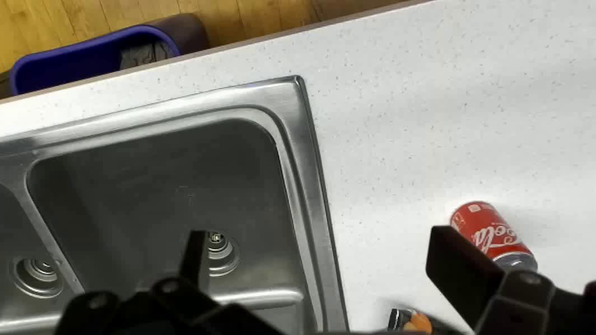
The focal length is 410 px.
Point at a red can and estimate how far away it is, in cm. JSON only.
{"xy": [480, 223], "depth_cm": 47.9}
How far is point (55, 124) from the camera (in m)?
0.516
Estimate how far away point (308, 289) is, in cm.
61.7
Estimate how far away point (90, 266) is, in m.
0.696
